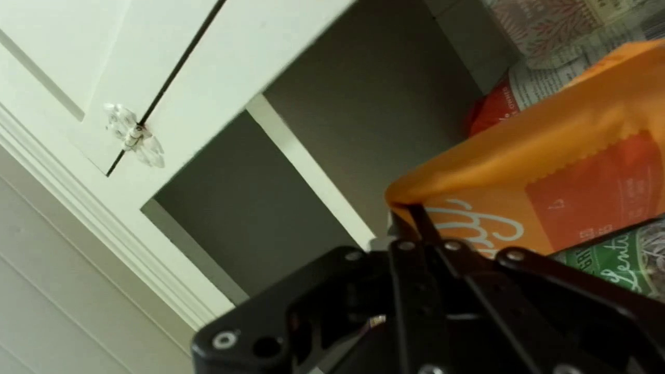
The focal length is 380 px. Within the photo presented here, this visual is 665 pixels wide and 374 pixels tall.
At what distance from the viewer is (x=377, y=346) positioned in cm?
8.6

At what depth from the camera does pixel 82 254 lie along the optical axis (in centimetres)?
68.5

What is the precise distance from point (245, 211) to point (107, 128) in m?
0.140

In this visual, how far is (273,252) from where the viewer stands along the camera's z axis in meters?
0.408

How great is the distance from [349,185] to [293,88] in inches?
3.13

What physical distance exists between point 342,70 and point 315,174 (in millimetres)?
93

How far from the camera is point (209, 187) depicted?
36.7 cm

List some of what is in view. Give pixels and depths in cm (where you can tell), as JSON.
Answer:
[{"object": "orange packet", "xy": [550, 150]}, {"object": "green bag", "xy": [607, 265], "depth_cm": 25.9}, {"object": "red package", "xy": [493, 109], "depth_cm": 33.6}]

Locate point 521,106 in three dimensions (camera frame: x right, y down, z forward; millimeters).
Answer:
(154, -67, 313)

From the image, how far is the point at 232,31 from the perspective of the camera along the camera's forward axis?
208mm

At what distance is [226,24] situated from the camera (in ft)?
0.677

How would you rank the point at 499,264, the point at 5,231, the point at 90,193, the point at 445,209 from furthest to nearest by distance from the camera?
the point at 5,231 > the point at 90,193 > the point at 445,209 > the point at 499,264

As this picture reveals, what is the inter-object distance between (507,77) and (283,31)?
22.0 cm

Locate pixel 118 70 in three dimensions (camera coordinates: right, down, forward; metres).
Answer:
(-0.155, -0.084, 0.275)

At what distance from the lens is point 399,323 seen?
8.4cm

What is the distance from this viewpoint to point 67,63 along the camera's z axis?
300 mm

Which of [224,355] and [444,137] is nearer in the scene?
[224,355]

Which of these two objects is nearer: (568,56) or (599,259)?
(568,56)
